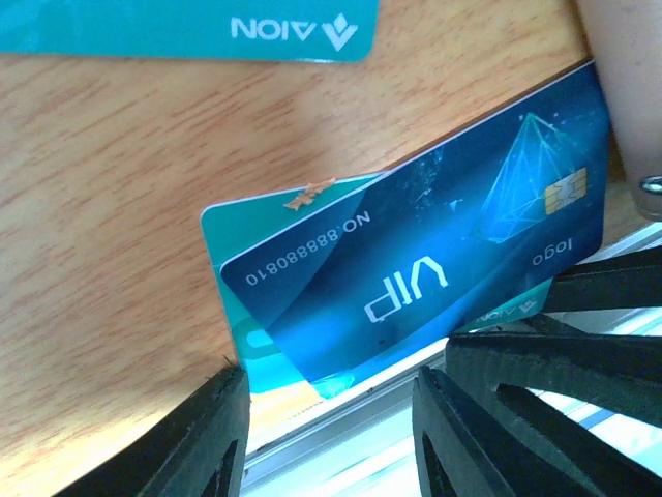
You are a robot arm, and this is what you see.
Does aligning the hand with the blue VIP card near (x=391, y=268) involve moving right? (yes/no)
yes
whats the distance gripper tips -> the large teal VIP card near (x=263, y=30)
Measured from the fingertips, the large teal VIP card near (x=263, y=30) is 3.0 inches away.
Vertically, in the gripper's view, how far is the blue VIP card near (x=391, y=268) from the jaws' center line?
Looking through the wrist camera, the vertical separation between the gripper's forward line and the blue VIP card near (x=391, y=268) is 1.1 inches up.
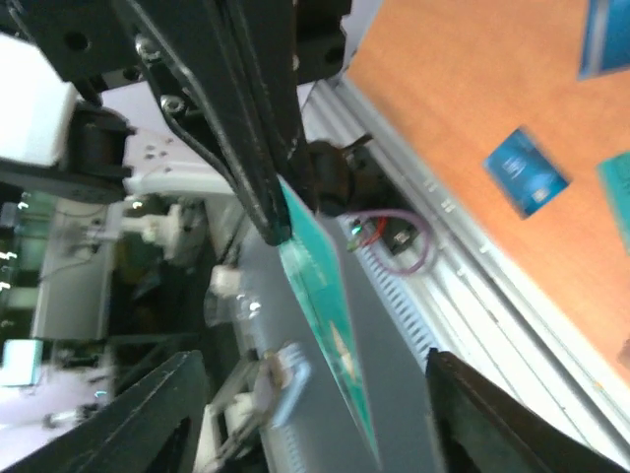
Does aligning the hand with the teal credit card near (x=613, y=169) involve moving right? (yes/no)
yes
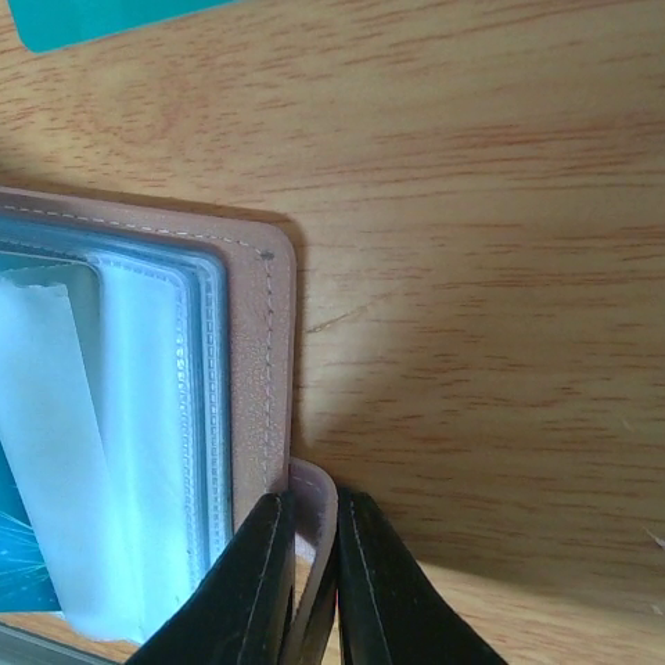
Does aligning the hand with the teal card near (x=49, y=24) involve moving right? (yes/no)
no
